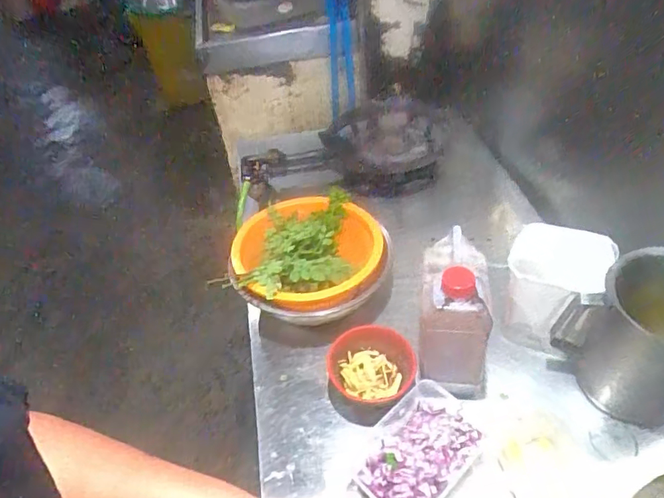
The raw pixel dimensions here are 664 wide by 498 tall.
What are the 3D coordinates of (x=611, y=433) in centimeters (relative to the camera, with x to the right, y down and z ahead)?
(38.2, 25.3, 67.1)

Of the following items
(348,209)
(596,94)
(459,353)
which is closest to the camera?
(459,353)

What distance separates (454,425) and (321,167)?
2.051 feet

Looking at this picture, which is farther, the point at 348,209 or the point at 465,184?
the point at 465,184

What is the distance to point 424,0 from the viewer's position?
4.421ft

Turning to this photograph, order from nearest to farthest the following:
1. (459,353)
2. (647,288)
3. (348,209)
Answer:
(647,288) < (459,353) < (348,209)

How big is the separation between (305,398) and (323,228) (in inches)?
12.50

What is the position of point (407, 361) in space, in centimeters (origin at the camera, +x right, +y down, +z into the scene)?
(10.6, 15.9, 69.1)

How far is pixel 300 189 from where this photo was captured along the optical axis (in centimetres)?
110.2

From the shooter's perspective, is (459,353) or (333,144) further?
(333,144)

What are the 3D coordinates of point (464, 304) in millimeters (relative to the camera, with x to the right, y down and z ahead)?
(159, 67, 587)

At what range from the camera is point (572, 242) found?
26.84 inches

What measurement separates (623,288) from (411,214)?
52.6 centimetres

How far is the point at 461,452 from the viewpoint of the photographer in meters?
0.614

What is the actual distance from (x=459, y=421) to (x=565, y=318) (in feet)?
0.657

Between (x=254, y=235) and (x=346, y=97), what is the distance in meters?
0.873

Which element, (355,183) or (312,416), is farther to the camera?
(355,183)

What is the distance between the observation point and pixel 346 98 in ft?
5.370

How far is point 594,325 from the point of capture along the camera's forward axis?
0.658m

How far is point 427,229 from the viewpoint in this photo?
1089mm

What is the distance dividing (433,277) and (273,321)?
313 mm

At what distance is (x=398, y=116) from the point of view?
1.109m

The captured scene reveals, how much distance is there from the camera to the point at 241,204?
1098 millimetres
